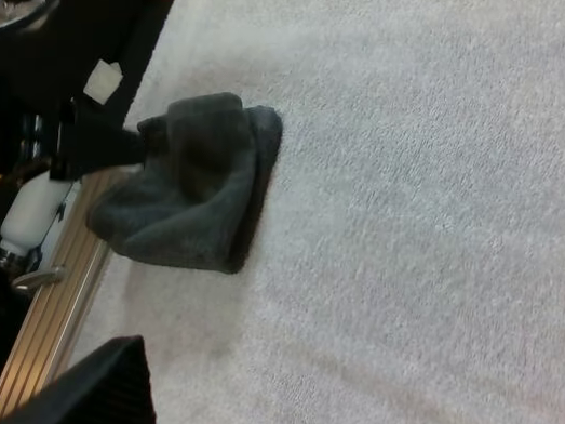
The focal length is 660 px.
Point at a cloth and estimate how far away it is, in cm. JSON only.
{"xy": [188, 212], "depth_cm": 53.7}
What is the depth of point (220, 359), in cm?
52.0
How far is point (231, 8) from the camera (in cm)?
68.0
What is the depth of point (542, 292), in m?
0.387
